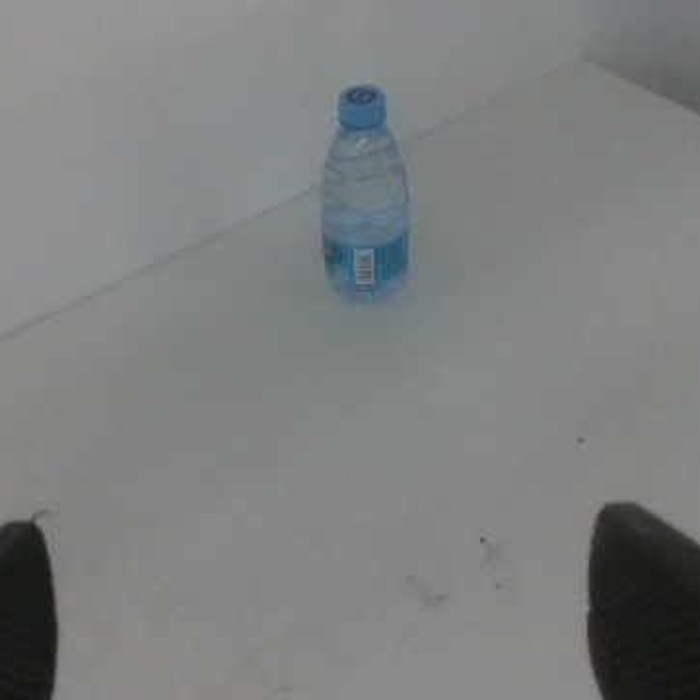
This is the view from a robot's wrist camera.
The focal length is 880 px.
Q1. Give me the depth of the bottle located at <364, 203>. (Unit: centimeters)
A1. 61.5 centimeters.

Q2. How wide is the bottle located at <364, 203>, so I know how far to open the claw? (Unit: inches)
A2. 2.4 inches.

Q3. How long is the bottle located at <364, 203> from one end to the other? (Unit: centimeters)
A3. 16.4 centimeters.

